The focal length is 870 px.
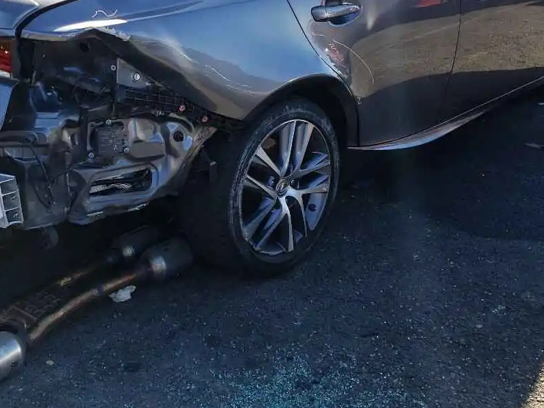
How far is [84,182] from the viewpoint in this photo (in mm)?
2974

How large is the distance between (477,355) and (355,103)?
3.88 ft

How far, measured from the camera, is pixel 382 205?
449cm

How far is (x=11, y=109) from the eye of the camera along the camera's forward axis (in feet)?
9.16

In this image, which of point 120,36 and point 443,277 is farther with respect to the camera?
point 443,277

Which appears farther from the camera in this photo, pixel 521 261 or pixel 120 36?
pixel 521 261

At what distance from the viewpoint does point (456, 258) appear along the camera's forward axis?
157 inches

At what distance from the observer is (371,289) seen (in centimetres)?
369

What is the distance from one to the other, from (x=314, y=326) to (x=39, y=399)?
3.54 feet

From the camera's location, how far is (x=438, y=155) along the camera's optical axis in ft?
17.1

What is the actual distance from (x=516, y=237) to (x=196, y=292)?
1.58m

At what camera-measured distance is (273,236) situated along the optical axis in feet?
12.1

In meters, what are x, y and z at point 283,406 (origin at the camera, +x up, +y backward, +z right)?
(-0.66, -2.94, 0.03)

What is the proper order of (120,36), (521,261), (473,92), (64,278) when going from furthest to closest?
(473,92)
(521,261)
(64,278)
(120,36)

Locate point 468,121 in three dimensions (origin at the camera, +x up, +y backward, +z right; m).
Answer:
(0.45, -4.77, 1.04)

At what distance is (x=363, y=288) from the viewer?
3.69 meters

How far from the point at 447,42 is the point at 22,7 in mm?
2281

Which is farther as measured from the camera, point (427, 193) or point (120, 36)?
point (427, 193)

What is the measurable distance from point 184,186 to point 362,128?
3.21ft

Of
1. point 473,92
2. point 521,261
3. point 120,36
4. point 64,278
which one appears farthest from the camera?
point 473,92

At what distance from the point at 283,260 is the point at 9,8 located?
5.21 feet

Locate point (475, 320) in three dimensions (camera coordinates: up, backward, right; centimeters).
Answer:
(-44, -350, 77)

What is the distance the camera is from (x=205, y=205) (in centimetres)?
338
